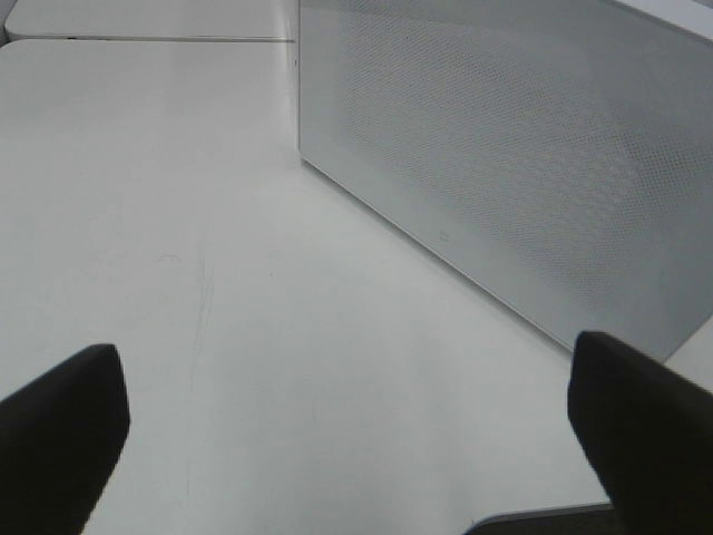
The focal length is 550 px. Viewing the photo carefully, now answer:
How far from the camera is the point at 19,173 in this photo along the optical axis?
1.734ft

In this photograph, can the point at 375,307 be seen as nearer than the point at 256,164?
Yes

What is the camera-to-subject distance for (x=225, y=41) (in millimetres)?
710

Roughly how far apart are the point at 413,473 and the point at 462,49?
277 millimetres

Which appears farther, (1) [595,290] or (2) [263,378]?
(2) [263,378]

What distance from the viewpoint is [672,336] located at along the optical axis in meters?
0.35

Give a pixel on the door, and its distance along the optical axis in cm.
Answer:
(501, 157), 37.2 cm

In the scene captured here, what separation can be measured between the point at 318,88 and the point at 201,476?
1.041ft

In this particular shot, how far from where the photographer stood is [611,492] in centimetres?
10.8

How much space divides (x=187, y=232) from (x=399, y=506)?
288 mm

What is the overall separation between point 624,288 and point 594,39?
158 millimetres

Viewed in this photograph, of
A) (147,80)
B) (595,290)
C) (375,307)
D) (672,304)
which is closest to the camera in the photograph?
(672,304)

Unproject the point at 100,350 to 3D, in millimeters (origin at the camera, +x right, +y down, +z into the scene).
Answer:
(-51, 22, 112)

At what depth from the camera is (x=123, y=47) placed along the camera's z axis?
685 millimetres

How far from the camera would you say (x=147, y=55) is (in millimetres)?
677

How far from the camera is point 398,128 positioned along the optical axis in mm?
432

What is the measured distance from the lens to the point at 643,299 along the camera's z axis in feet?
1.14

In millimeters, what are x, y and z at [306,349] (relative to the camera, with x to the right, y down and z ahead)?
(-37, 82, 424)
